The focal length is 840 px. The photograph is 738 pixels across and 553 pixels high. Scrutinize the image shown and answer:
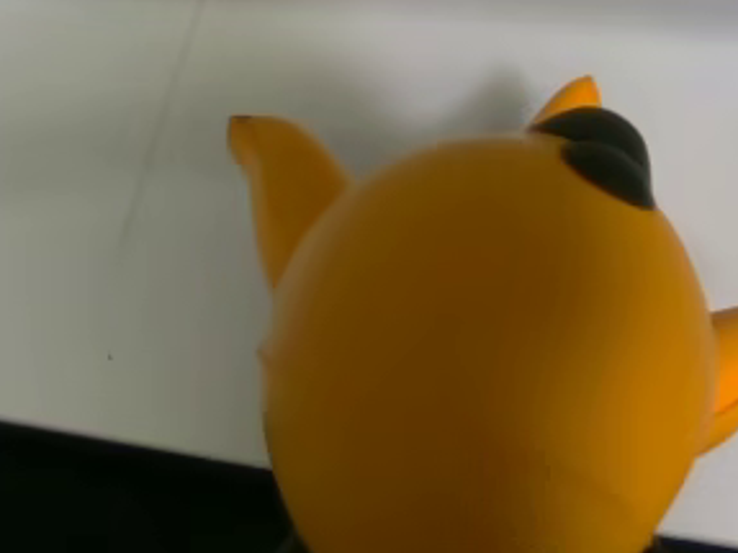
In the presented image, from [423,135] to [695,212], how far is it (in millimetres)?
77

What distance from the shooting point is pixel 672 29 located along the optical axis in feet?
0.769

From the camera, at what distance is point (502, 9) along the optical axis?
0.806ft

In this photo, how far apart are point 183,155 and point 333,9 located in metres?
0.065

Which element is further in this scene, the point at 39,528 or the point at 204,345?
the point at 39,528

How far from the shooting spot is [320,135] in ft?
0.789

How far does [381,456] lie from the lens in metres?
0.075

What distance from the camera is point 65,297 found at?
23.5 cm

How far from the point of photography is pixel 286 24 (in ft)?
0.838

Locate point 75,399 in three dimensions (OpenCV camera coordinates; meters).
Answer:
(-0.076, 0.032, 0.224)

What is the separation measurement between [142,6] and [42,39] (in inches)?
1.33

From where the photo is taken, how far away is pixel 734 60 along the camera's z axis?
0.228 metres

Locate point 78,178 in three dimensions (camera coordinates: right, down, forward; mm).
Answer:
(-85, -29, 248)

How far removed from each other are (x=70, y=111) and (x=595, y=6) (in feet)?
0.532

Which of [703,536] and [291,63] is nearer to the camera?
[703,536]

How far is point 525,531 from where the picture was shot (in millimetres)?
70

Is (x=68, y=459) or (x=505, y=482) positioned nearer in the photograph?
(x=505, y=482)
